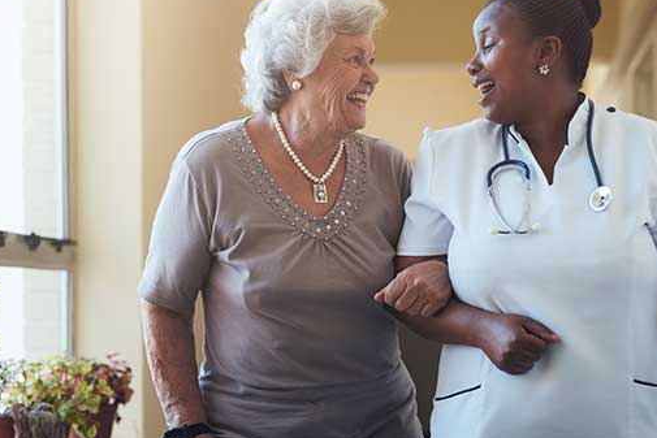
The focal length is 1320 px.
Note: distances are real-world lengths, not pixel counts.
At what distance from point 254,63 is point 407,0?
568 cm

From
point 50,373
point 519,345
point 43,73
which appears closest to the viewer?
point 519,345

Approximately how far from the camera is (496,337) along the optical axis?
181cm

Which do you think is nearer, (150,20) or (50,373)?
(50,373)

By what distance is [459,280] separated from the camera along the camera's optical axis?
75.1 inches

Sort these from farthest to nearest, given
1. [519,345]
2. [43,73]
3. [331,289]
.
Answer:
[43,73]
[331,289]
[519,345]

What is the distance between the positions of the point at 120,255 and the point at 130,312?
17 cm

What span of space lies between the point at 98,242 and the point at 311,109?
63.9 inches

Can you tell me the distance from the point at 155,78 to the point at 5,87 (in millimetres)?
685

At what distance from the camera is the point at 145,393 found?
12.3ft

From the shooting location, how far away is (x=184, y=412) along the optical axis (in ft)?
7.16

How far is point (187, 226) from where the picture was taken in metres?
2.20

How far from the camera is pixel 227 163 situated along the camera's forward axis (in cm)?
223

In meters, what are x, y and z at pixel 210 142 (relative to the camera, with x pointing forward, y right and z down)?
(2.25, -0.20, -0.13)

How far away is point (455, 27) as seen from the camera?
784cm

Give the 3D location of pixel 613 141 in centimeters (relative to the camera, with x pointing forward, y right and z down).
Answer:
(190, 41, -11)

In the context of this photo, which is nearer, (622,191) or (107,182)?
(622,191)

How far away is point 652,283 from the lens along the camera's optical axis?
1860 millimetres

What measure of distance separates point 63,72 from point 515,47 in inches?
81.2

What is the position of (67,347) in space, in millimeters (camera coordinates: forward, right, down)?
(3692, -739, 364)

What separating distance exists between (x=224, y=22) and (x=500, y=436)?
340 cm

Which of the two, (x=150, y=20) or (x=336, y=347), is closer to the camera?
(x=336, y=347)

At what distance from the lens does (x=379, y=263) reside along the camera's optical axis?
2.17m
